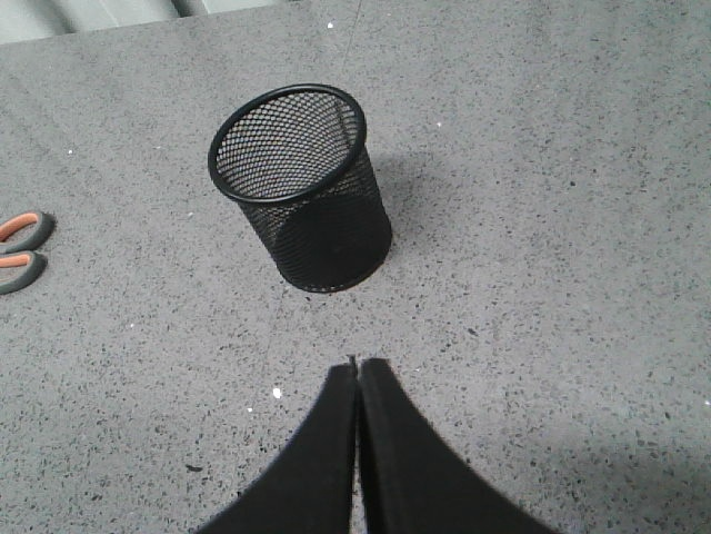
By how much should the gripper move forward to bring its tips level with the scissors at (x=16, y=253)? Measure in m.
0.31 meters

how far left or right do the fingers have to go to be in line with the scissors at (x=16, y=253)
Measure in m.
left by 0.27 meters

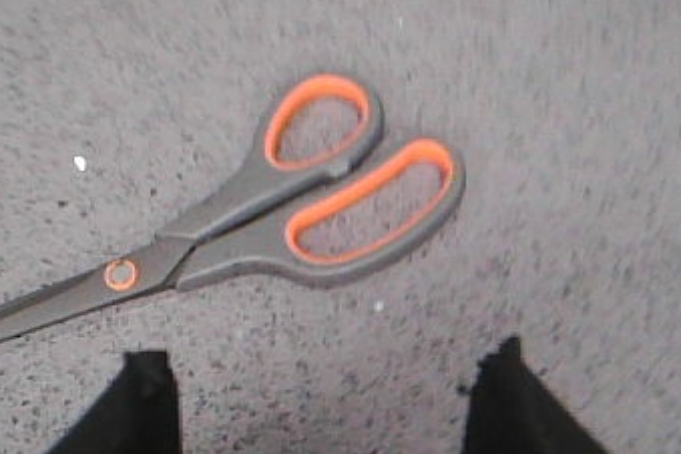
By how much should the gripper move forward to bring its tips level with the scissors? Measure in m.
0.20 meters

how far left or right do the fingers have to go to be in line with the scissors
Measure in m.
left by 0.02 meters

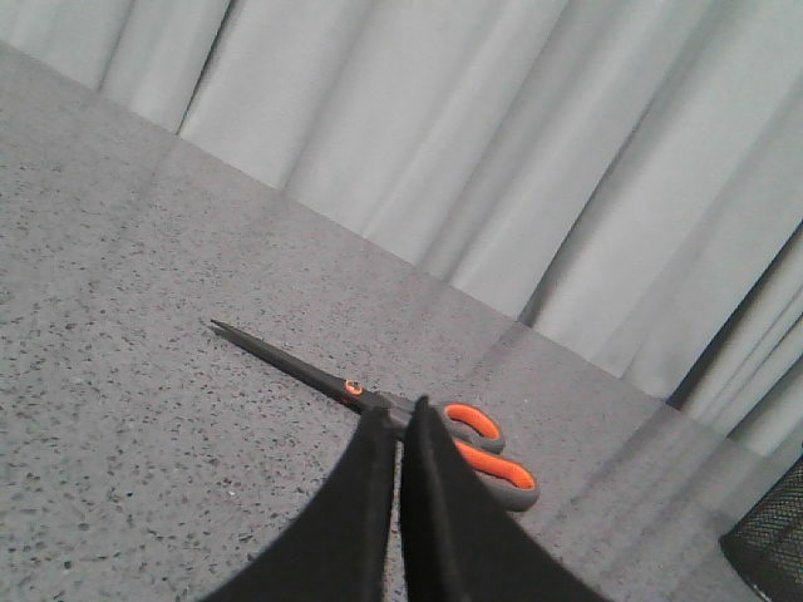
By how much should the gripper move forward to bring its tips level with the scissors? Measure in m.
0.21 meters

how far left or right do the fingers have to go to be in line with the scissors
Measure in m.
right by 0.05 meters

